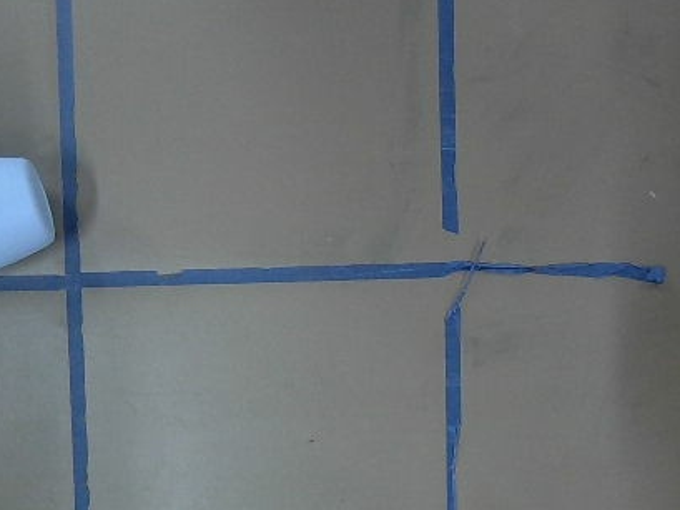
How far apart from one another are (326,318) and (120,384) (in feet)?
0.466

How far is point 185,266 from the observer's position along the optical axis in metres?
0.502

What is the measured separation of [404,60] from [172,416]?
27.4 cm

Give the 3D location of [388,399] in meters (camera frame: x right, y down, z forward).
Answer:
(0.031, 0.094, 0.499)

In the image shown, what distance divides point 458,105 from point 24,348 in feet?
1.056

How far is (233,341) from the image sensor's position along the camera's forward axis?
501 millimetres

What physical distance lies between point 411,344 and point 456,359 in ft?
0.101

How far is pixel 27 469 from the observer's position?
1.645 feet

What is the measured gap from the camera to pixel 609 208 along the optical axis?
1.636ft

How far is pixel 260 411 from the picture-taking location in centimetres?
50.0

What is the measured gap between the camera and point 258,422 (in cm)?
50.0

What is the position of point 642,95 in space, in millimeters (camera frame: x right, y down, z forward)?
(192, -101, 499)

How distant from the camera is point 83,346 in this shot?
502 millimetres

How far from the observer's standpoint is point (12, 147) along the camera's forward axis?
0.505 meters

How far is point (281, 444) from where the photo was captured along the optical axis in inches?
19.67

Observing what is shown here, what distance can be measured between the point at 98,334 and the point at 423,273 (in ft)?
0.704

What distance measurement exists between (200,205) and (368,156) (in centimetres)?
11.2

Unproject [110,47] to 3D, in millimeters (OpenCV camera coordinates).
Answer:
(-146, -132, 504)
